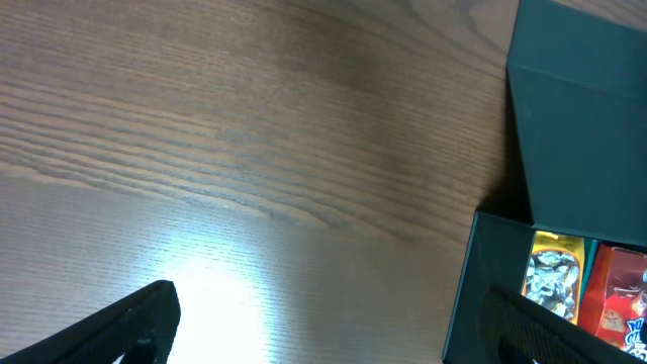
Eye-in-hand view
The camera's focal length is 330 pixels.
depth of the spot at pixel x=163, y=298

3.5 inches

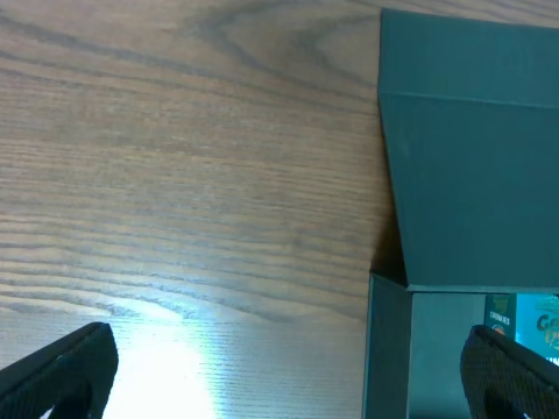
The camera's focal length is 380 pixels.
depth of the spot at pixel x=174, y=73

12.8 inches

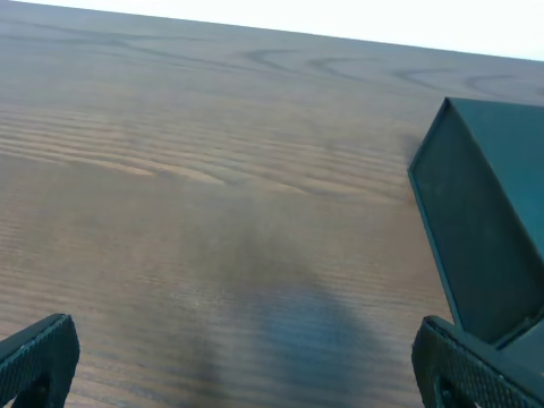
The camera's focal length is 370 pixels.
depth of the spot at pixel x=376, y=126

16.1 inches

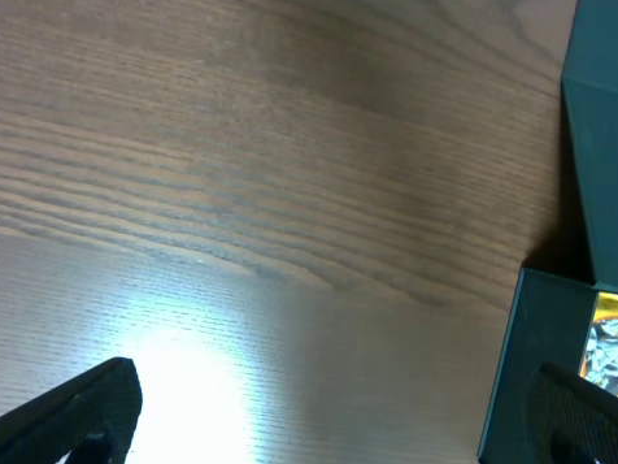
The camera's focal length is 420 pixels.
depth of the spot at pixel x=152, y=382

12.7 inches

